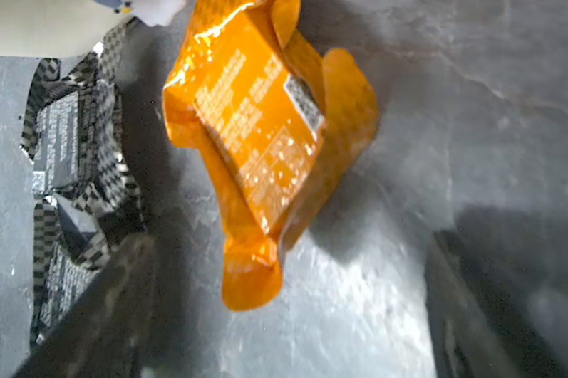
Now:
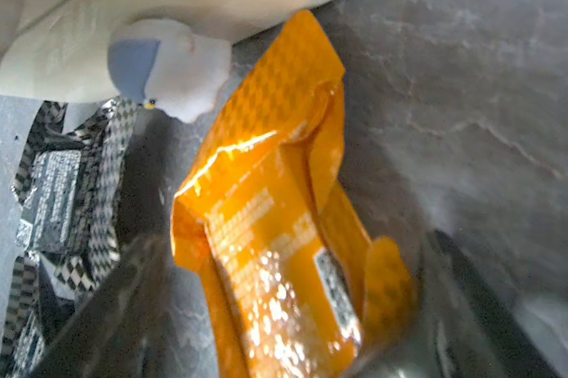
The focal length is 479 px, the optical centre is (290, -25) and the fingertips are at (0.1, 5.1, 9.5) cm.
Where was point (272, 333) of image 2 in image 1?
[258, 162]
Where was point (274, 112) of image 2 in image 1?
out of view
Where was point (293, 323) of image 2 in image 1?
[274, 145]
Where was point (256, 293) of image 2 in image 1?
[242, 137]
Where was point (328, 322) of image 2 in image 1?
[302, 130]
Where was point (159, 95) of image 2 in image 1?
out of view
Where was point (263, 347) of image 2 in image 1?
[253, 177]
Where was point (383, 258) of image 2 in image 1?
[338, 65]
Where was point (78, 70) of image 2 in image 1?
[64, 19]
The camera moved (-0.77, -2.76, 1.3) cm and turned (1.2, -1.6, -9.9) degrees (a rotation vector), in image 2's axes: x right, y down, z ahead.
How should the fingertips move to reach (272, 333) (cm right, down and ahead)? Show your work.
In image 1: (258, 162)
Lens distortion: small
With the camera's turn undone = (258, 162) rotated by (-1.2, 1.6, 9.9) degrees = (238, 166)
Parallax in y = 166 - 333 = -167 px
Pixels from centre = 166 - (-25) = 191 px
Depth = (focal length × move down - pixels from centre × move ahead) / parallax = (479 × (-2.76) - 191 × 1.3) / (-167) = (-1322.04 - 248.3) / (-167) = -1570.34 / (-167) = 9.4 cm
Right of the camera ≈ -0.4 cm
Down from the camera ≈ 6.6 cm
Offset = (right, down, depth) - fingertips = (-0.4, 6.6, 9.4) - (0.1, 5.1, 9.5) = (-0.5, 1.5, -0.1) cm
Between the fingers? maybe
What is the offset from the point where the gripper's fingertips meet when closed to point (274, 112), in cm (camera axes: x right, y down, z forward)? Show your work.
In image 1: out of view, so can't triangulate
Estimated depth ≈ 11.9 cm
Right of the camera ≈ -0.4 cm
Down from the camera ≈ 3.2 cm
Offset = (right, down, depth) - fingertips = (-0.4, 3.2, 11.9) - (0.1, 5.1, 9.5) = (-0.5, -1.9, 2.4) cm
Between the fingers? no
